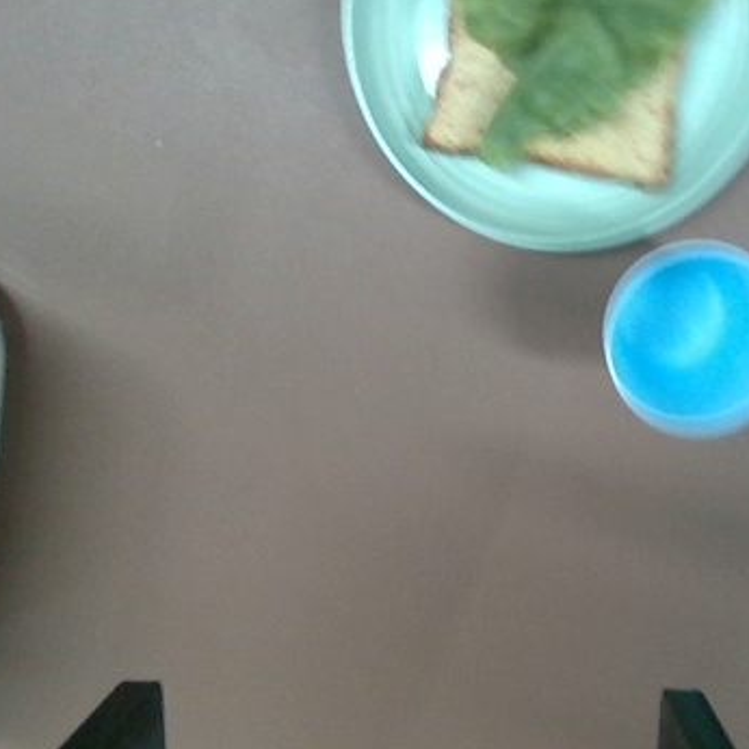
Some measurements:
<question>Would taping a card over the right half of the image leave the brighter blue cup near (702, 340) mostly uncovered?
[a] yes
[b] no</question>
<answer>b</answer>
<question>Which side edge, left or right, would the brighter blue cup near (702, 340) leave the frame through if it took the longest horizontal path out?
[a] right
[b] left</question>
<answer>b</answer>
